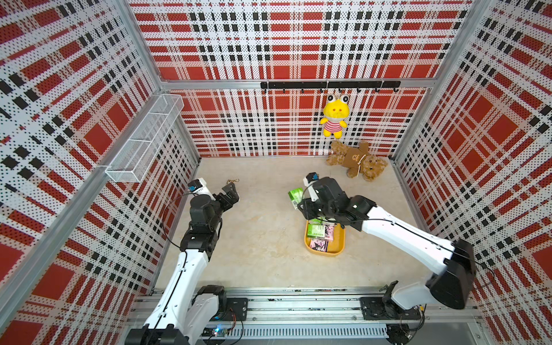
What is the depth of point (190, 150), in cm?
118.6
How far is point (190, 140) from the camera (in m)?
1.16
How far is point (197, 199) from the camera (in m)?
0.59
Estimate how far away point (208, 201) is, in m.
0.59
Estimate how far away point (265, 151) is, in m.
1.28
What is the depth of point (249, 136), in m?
1.19
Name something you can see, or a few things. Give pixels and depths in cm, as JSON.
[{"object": "white wire mesh basket", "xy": [131, 164], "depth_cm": 69.6}]
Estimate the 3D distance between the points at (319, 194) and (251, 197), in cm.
54.3
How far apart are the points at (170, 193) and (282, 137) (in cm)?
64.2
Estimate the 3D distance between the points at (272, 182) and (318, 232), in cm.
37.9
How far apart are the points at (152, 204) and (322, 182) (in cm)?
72.4
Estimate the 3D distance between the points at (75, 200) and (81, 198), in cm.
1.3
